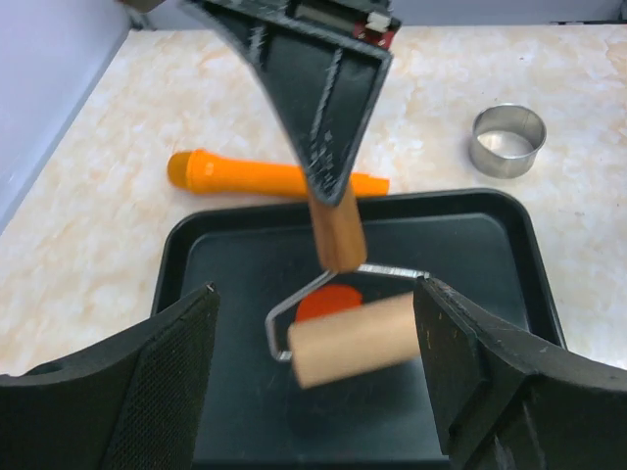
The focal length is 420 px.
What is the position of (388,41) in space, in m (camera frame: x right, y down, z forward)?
(0.035, -0.091, 0.197)

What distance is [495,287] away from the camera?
1.209 ft

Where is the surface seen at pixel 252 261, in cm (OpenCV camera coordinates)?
(-6.1, 2.7, 42.2)

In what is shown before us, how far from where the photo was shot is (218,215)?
432 mm

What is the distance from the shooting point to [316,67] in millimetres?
209

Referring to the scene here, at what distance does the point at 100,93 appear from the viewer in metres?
0.605

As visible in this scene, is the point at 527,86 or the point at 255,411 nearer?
the point at 255,411

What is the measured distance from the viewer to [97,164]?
0.532 metres

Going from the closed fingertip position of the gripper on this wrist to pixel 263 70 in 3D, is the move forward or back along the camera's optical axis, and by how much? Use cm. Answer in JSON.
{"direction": "forward", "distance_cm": 5.8}

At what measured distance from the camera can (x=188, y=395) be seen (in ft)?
0.365

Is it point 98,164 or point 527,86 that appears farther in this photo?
point 98,164

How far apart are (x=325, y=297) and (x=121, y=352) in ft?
0.987

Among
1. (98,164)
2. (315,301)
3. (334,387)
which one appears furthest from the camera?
(98,164)

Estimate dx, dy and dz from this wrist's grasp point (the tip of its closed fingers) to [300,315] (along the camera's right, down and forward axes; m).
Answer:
(-0.015, 0.053, 0.229)

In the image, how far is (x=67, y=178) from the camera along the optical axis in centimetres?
52.9

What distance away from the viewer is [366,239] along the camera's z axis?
1.358 ft

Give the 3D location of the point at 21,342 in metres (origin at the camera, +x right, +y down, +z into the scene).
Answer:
(-0.290, 0.106, 0.421)

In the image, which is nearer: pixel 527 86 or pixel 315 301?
pixel 315 301

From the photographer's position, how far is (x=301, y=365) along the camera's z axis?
0.259 metres

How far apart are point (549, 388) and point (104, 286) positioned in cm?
45.3

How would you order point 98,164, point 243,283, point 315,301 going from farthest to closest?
point 98,164 → point 243,283 → point 315,301

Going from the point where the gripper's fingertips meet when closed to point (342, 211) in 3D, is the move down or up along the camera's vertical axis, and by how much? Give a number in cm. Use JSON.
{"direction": "up", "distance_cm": 3.2}

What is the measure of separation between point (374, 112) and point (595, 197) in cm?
24.7

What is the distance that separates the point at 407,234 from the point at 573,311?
156mm

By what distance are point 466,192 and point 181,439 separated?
351 millimetres

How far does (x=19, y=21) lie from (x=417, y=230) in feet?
1.798

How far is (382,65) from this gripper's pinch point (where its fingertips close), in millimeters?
112
